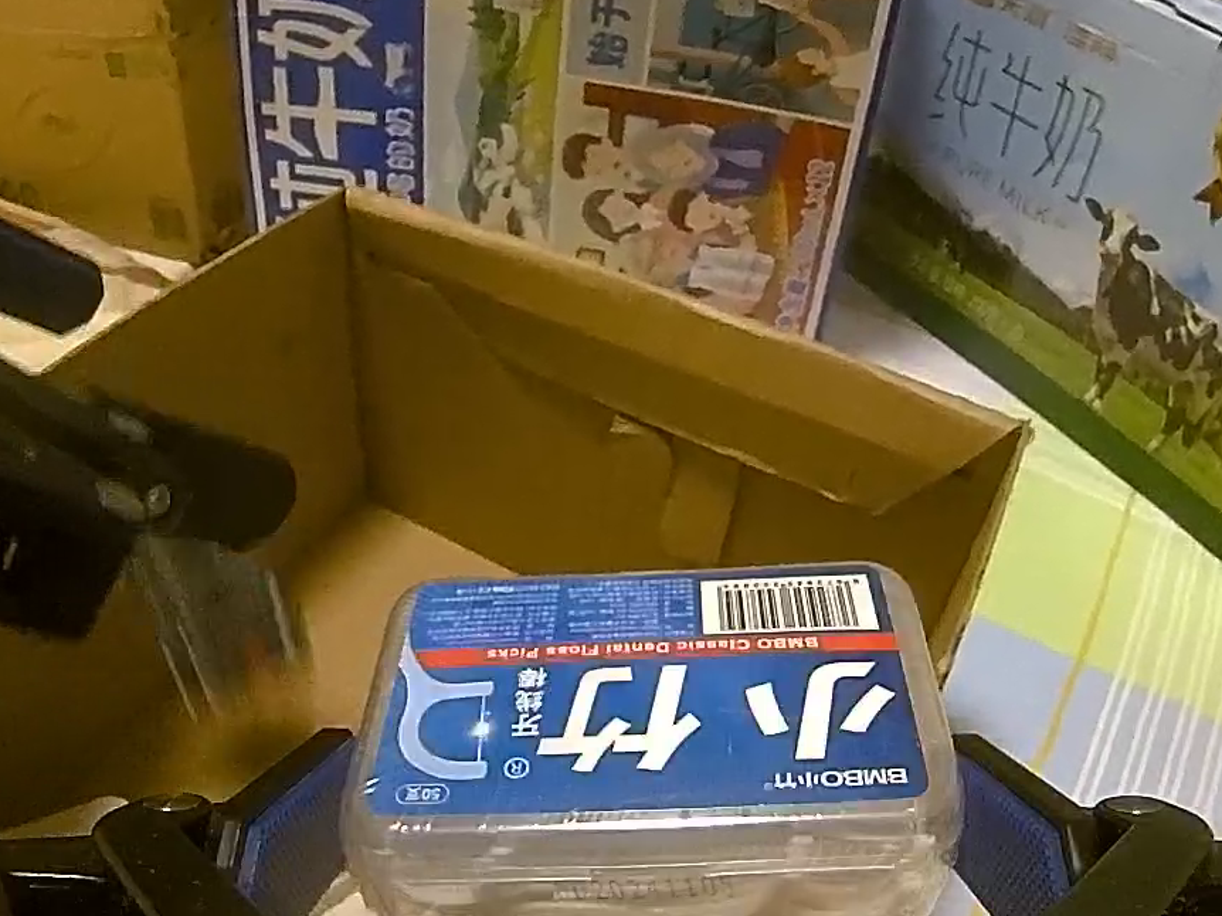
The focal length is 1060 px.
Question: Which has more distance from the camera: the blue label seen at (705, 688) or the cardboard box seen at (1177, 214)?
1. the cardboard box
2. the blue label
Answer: 1. the cardboard box

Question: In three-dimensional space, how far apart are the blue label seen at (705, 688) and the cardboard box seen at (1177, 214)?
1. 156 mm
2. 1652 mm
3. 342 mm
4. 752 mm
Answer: 3. 342 mm

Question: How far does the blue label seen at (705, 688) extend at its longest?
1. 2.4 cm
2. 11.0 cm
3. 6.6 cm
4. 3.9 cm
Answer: 3. 6.6 cm

